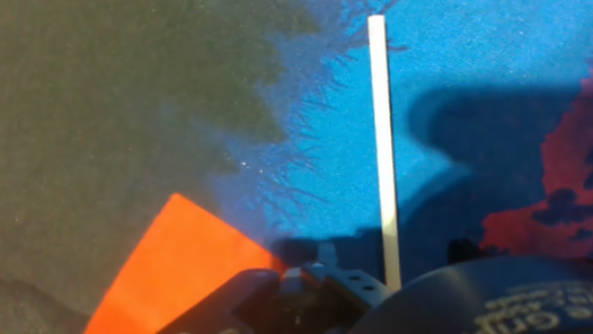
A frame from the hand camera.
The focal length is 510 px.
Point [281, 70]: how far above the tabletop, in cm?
approximately 0.0 cm
